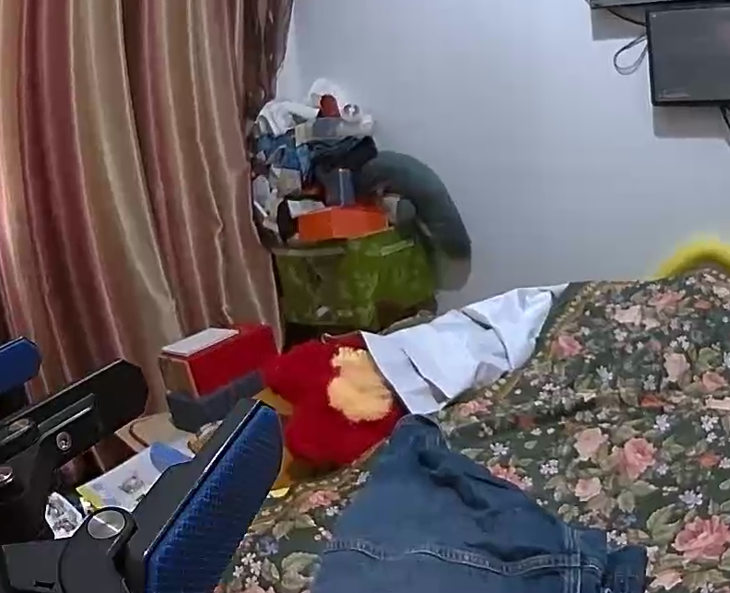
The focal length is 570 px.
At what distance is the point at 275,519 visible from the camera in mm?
607

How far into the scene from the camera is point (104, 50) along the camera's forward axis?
1675mm

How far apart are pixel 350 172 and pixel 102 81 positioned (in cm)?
94.4

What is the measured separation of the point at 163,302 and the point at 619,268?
61.25 inches

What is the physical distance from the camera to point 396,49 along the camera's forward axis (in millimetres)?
2047

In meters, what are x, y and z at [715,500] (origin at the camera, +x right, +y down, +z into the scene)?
(0.348, 0.228, 0.483)

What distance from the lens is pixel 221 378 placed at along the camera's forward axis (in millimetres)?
1343

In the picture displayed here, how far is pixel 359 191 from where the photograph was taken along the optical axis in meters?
1.912

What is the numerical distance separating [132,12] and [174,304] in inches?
41.39

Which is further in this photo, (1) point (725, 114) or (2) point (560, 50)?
(2) point (560, 50)

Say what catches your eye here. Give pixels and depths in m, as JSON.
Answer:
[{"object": "white garment", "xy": [459, 349], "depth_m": 0.978}, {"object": "red plush toy", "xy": [330, 405], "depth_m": 0.862}]

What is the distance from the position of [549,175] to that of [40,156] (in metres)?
1.694

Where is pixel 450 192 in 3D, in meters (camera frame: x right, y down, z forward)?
(0.314, -0.387, 2.066)

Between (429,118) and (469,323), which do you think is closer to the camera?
(469,323)

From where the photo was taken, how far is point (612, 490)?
1.930ft

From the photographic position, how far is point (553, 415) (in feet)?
2.420

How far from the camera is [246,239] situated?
2.078 meters

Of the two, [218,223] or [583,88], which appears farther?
[218,223]
